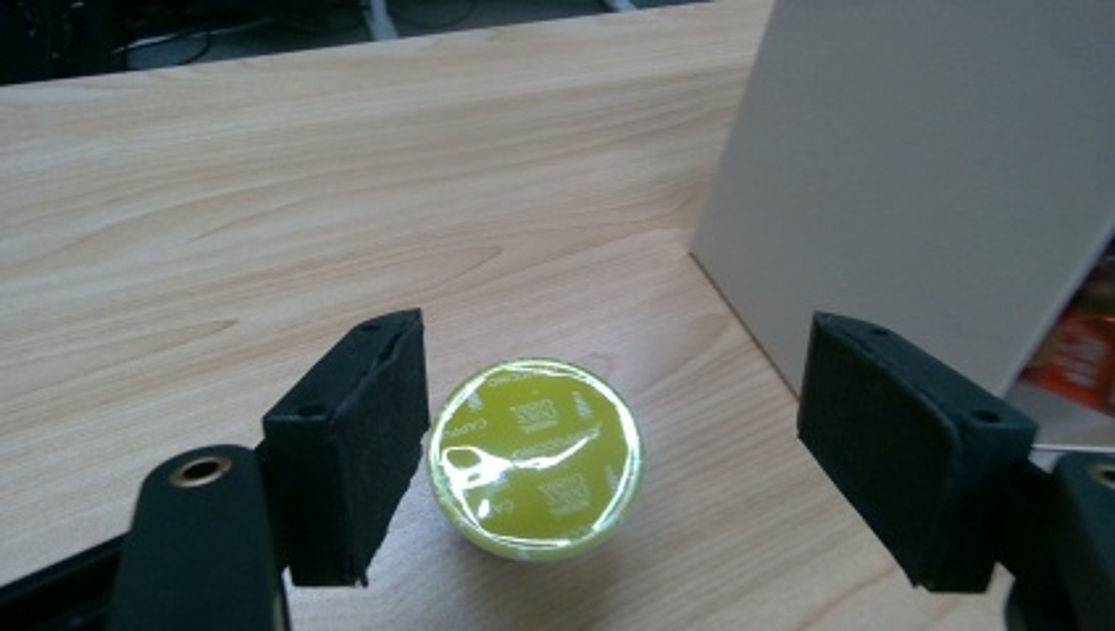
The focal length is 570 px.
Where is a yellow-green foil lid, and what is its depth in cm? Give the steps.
Pixel: (535, 458)
Opposite edges: (533, 361), (533, 558)
Span in pixels = 558 − 361 = 197 px
Physical span ≈ 5.0 cm
Distance from the camera = focal length × physical span ÷ span in pixels = 570 × 5.0 ÷ 197 = 14.5 cm
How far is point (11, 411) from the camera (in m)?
0.170
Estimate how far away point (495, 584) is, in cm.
15.2
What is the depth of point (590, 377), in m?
0.154
